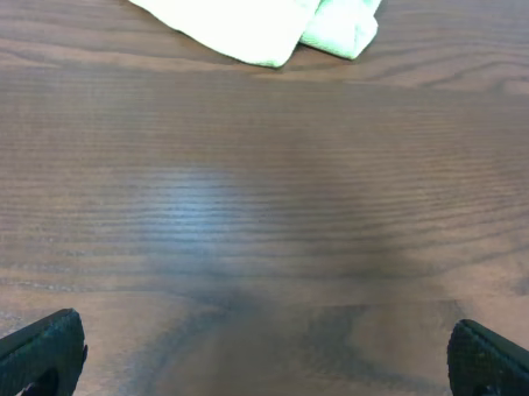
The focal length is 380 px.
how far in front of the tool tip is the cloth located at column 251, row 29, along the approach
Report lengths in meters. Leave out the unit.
0.256
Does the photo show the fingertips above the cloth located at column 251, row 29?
no
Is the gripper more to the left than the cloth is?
no
